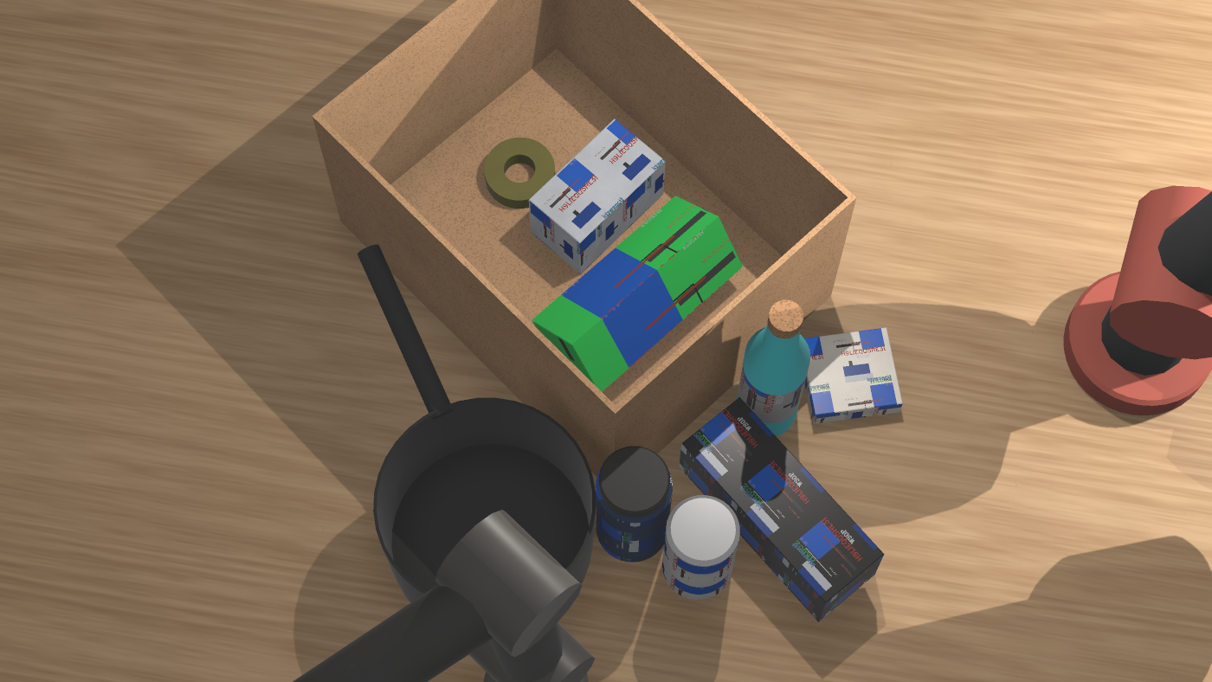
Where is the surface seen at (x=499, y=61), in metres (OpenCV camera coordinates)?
(-0.108, -0.282, 2.057)

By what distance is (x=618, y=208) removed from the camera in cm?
199.1

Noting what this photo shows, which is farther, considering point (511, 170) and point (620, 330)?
point (511, 170)

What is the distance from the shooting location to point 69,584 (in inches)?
75.57

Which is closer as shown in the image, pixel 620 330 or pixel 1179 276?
pixel 1179 276

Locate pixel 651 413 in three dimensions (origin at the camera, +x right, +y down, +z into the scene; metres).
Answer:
(0.041, 0.065, 1.842)

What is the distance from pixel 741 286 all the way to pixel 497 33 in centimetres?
34.8

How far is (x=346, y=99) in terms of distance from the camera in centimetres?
187.6

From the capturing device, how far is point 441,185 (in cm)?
207.7

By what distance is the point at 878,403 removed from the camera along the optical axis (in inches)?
77.32

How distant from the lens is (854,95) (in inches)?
83.52

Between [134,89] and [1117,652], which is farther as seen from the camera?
[134,89]

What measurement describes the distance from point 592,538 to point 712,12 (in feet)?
2.007

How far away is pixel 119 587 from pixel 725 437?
0.586m

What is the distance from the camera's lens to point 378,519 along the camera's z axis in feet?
6.017

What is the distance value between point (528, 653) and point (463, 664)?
302 millimetres

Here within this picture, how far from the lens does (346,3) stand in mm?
2163

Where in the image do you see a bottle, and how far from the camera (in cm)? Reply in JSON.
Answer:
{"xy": [776, 368], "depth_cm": 183.2}
